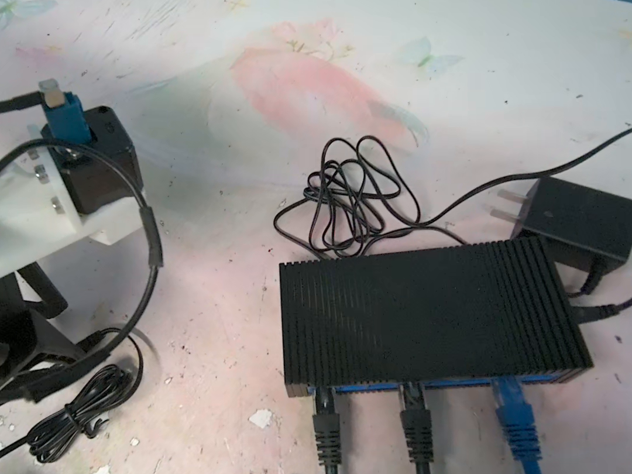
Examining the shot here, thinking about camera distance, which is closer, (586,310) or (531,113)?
(586,310)

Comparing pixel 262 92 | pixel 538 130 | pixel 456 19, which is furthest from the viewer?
pixel 456 19

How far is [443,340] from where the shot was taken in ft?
0.671

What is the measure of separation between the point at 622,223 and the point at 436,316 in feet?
0.358

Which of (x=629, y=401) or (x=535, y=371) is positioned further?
(x=629, y=401)

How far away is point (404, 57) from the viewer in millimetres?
354

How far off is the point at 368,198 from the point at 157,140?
17.9 centimetres

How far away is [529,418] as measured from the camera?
0.637 ft

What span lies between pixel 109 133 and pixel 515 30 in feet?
1.097

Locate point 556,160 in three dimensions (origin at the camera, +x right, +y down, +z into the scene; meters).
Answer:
(0.153, -0.045, 0.295)

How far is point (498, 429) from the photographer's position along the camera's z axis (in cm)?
21.0

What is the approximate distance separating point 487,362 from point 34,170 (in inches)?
8.45

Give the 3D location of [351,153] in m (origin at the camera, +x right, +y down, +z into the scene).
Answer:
(0.024, -0.056, 0.305)

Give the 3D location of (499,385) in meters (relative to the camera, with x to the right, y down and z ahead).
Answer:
(0.085, 0.068, 0.201)

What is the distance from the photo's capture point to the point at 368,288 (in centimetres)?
21.9

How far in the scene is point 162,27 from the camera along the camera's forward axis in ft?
1.312

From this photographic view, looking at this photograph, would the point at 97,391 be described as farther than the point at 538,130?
No

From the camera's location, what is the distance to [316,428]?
7.58 inches

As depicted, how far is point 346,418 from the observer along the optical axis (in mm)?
211

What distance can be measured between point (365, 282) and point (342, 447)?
0.269 ft

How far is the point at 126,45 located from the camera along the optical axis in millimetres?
390

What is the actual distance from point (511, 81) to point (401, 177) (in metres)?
0.117

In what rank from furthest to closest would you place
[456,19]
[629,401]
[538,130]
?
[456,19] > [538,130] > [629,401]
